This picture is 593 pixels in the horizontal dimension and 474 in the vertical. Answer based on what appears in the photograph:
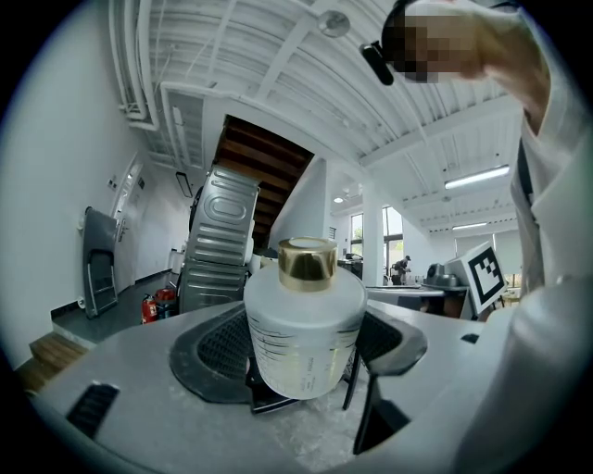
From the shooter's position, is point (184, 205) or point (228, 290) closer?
point (228, 290)

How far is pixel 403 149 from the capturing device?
1.379 m

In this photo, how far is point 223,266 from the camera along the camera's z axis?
3.436 ft

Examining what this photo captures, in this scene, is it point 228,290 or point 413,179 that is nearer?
point 228,290

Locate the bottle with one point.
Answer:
(303, 324)

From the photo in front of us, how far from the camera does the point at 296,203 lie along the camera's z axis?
228.1 cm

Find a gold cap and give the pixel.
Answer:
(307,259)

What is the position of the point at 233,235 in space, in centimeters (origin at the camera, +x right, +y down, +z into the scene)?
(-55.7, 0.4, 111.5)

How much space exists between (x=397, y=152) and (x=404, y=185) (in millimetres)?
1227

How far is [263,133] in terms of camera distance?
5.073ft

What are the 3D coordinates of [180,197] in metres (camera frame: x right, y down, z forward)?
(-3.503, -1.108, 3.319)

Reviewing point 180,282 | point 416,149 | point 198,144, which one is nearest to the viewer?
point 180,282

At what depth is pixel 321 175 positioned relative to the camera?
1.827 meters

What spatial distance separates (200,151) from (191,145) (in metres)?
0.194

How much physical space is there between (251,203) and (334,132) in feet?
4.704

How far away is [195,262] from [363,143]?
93.29 inches

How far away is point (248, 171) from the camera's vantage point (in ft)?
6.180

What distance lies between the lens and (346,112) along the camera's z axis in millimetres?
1247

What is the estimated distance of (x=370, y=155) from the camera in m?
1.770
